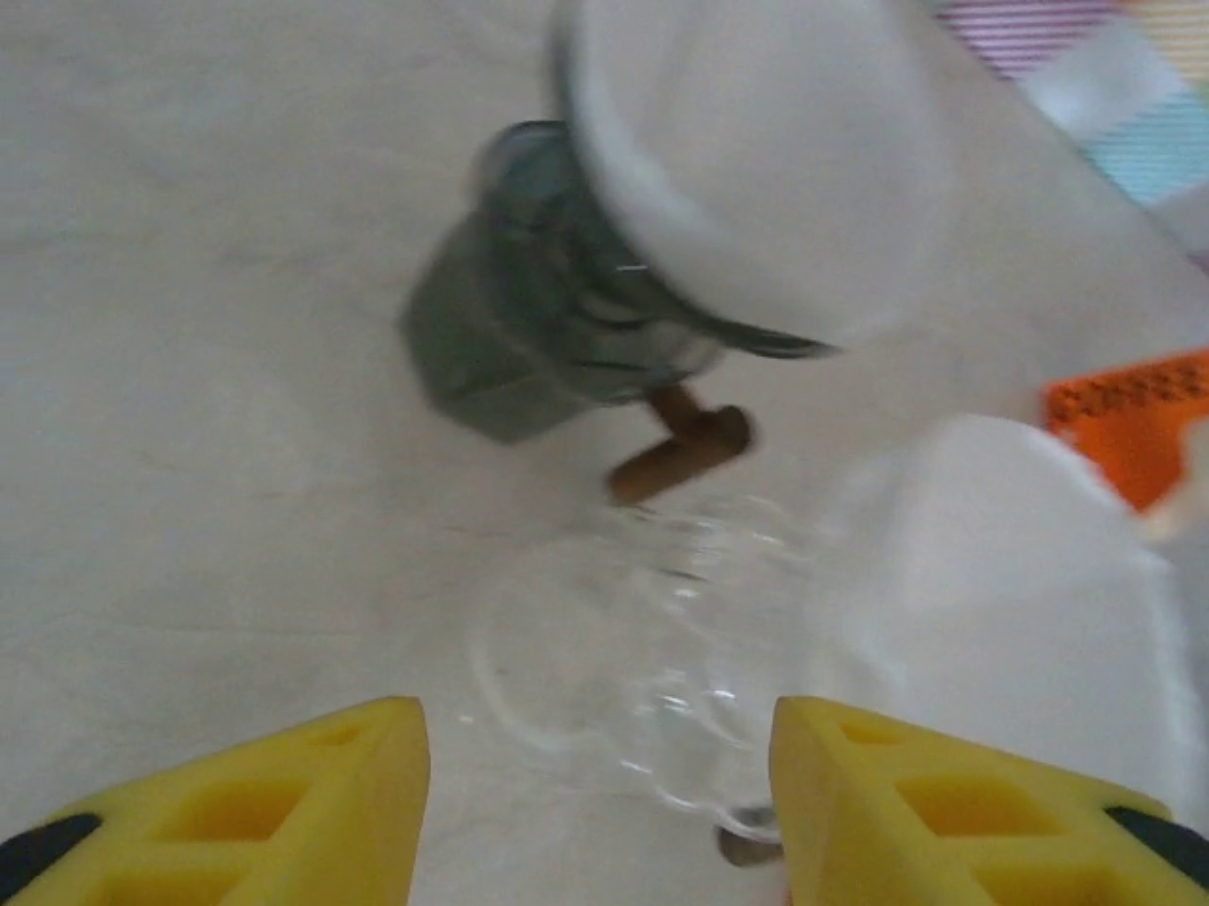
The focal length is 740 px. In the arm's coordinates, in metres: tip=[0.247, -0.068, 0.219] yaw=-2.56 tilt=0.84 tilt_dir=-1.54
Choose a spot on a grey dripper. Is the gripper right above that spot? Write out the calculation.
Grey dripper: at (539, 321)
Spot straight below the gripper: (309, 669)
Offset right in the picture ≈ 0.040 m
Offset up in the picture ≈ 0.102 m
Picture right, in the arm's axes = (cos(yaw), sin(yaw)) = (cos(-2.56), sin(-2.56)) = (-0.836, -0.549)
Picture up, in the arm's axes = (-sin(yaw), cos(yaw)) = (0.549, -0.836)
Move = offset right * picture right + offset up * picture up = 0.040 * (-0.836, -0.549) + 0.102 * (0.549, -0.836) = (0.023, -0.107) m
New position = tip + move = (0.247, -0.068) + (0.023, -0.107) = (0.270, -0.175) m
Distance to move = sqrt(0.023^2 + (-0.107)^2) = 0.109 m
Lined up (within 0.02 m)? 0.109 >= 0.02, so no
